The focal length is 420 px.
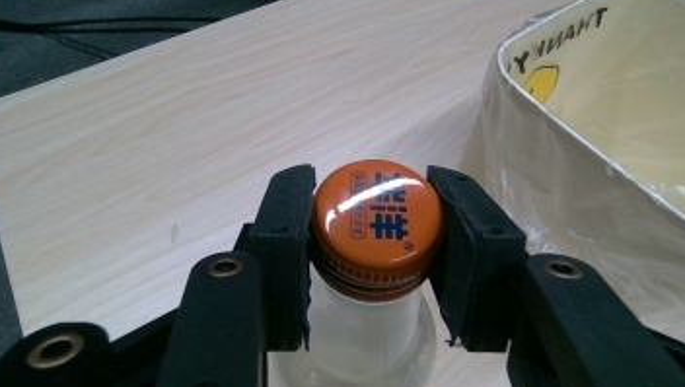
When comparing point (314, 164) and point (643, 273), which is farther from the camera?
point (314, 164)

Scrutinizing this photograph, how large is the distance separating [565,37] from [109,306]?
35.1 centimetres

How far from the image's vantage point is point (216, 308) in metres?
0.061

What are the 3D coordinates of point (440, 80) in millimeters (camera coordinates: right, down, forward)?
(97, -112, 418)

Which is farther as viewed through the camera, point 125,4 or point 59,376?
point 125,4

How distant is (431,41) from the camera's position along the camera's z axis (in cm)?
45.1

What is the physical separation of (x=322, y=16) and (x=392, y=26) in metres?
0.079

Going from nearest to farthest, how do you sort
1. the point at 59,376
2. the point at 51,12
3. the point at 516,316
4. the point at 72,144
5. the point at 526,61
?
the point at 59,376 < the point at 516,316 < the point at 526,61 < the point at 72,144 < the point at 51,12

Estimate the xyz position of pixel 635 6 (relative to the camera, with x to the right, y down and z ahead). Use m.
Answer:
(0.193, -0.123, 0.276)

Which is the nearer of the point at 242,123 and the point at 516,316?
the point at 516,316

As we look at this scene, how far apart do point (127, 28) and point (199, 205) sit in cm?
138.9

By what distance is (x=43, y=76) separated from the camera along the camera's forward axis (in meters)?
1.289

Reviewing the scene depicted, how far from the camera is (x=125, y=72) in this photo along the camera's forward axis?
40.8cm

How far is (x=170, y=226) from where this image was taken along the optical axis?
32.1 cm

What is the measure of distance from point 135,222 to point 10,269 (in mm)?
89

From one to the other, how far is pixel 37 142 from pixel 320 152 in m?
0.246

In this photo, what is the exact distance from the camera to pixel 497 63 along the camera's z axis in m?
0.219

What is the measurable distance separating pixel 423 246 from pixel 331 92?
1.107 ft

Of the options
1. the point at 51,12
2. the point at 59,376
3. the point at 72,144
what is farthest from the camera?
the point at 51,12

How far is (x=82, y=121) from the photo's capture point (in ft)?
1.225

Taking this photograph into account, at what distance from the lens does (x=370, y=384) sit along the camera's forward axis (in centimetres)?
11.9

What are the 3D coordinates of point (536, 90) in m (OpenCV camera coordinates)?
(0.139, -0.074, 0.303)

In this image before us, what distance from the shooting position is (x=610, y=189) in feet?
0.621
